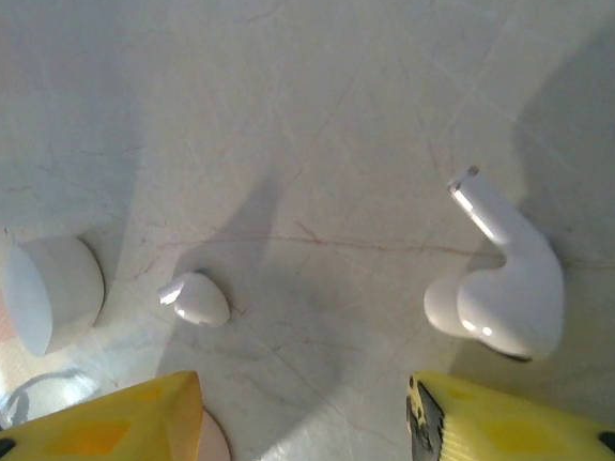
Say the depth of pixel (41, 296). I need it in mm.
158 mm
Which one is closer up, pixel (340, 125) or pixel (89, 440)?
pixel (89, 440)
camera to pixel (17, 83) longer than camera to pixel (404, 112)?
yes
